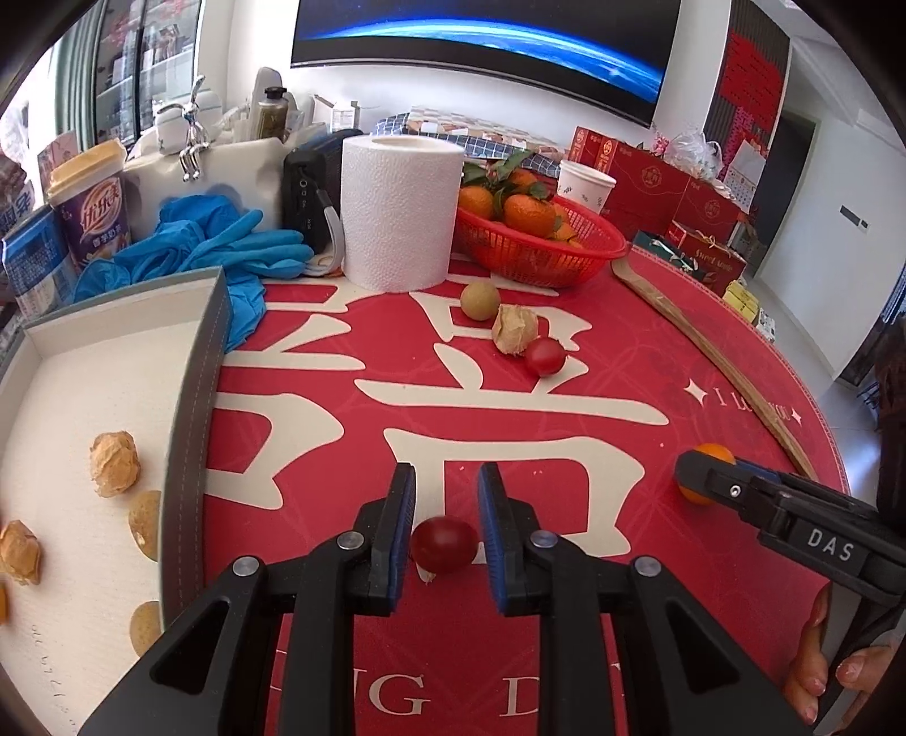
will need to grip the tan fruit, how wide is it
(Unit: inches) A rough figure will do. about 1 in
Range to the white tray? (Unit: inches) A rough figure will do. about 5 in
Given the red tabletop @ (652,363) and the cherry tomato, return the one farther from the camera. the red tabletop
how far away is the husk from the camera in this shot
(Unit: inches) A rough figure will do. about 7 in
